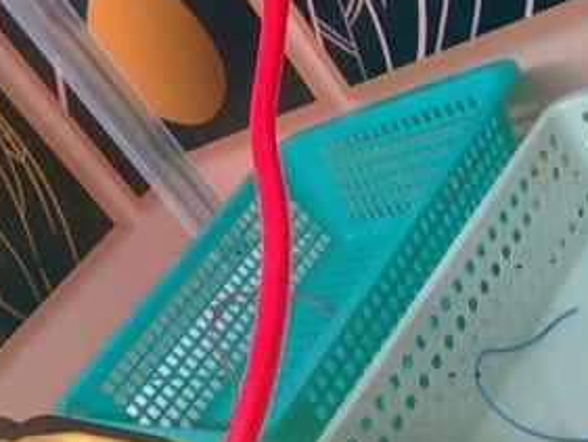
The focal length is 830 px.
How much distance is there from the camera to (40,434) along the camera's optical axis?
17.7 cm

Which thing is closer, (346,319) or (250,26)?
(346,319)

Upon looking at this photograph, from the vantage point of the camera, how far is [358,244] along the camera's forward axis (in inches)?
29.61

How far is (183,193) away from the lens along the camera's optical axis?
94.2cm

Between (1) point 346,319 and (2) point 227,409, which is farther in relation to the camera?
(2) point 227,409

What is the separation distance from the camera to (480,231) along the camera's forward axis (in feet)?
1.63

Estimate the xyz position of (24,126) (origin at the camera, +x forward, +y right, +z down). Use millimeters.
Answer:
(851, -284, -99)

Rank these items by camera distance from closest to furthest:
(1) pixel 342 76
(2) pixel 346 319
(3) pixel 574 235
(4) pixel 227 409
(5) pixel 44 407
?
(2) pixel 346 319
(3) pixel 574 235
(4) pixel 227 409
(1) pixel 342 76
(5) pixel 44 407

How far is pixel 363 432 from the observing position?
423 mm

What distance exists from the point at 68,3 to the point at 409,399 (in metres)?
0.61

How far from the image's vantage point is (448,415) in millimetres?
462

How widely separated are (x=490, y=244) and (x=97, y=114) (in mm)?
537

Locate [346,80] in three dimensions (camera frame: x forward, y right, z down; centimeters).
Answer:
(75.0, 4.3, -12.1)

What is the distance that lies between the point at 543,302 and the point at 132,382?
0.30 metres

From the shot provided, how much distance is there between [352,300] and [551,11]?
284 mm

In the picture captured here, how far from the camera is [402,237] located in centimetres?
48.5

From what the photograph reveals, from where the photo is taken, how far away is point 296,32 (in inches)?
29.29
